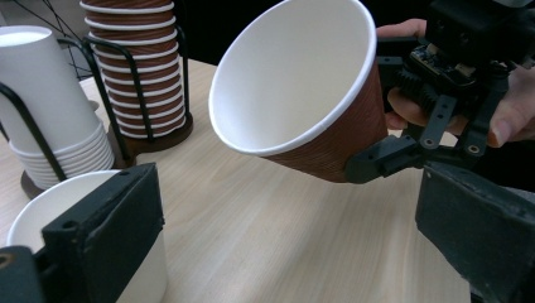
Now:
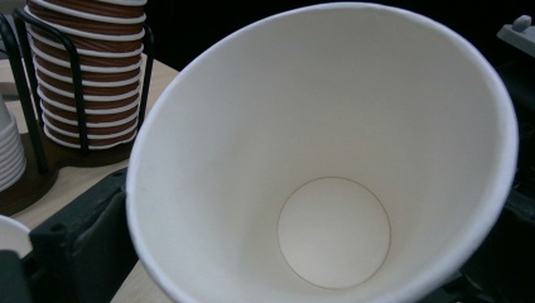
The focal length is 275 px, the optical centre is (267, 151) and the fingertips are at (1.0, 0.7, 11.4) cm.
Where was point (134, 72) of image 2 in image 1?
[175, 67]
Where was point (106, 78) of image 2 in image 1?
[156, 75]
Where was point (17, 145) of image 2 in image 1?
[106, 141]
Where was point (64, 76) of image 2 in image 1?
[127, 80]
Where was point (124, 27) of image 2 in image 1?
[161, 30]
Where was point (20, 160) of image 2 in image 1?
[110, 152]
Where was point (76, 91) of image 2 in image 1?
[137, 91]
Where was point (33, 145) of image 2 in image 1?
[117, 139]
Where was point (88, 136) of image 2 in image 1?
[152, 126]
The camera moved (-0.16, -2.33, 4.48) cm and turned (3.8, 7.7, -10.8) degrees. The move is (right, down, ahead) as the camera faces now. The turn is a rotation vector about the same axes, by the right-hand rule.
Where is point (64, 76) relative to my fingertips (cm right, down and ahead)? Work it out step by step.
Same point in image 1: (127, 80)
Lens distortion: small
With the camera's turn undone = (127, 80) rotated by (-3.8, -7.7, 10.8) degrees = (96, 64)
Disparity in x = 96 - 64 = 32 px
Pixels from centre = 96 - 267 = -171 px
Depth = (focal length * move right - pixels from centre * move ahead) / disparity = (275 * (-0.16) - (-171) * 4.48) / 32 = (-44 - (-766.08)) / 32 = 722.08 / 32 = 22.6 cm
Right of the camera: about -16.9 cm
Down from the camera: about -6.3 cm
From the fingertips = (right, down, depth) - fingertips = (-16.9, -6.3, 22.6) - (1.0, 0.7, 11.4) = (-17.9, -7.0, 11.2) cm
Between the fingers? no
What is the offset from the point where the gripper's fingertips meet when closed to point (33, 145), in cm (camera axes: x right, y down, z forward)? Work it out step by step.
Same point in image 1: (117, 139)
Lens distortion: small
With the camera's turn undone = (117, 139) rotated by (-3.8, -7.7, 10.8) degrees = (70, 123)
Disparity in x = 70 - 33 = 37 px
Pixels from centre = 70 - 267 = -197 px
Depth = (focal length * move right - pixels from centre * move ahead) / disparity = (275 * (-0.16) - (-197) * 4.48) / 37 = (-44 - (-882.56)) / 37 = 838.56 / 37 = 22.7 cm
Right of the camera: about -19.6 cm
Down from the camera: about -0.5 cm
From the fingertips = (right, down, depth) - fingertips = (-19.6, -0.5, 22.7) - (1.0, 0.7, 11.4) = (-20.6, -1.2, 11.3) cm
Between the fingers? no
